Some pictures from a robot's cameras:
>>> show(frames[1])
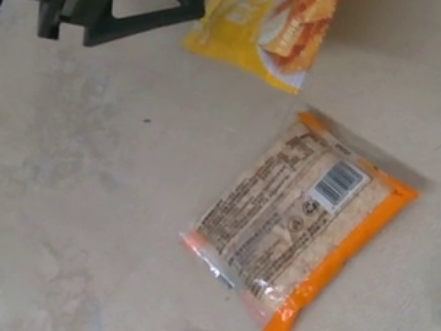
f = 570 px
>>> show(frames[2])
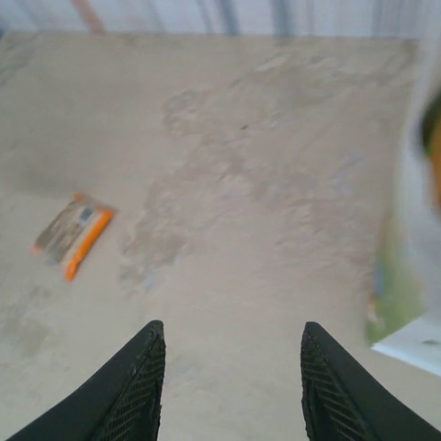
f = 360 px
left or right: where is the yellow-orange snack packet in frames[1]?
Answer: right
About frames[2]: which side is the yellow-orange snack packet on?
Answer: left
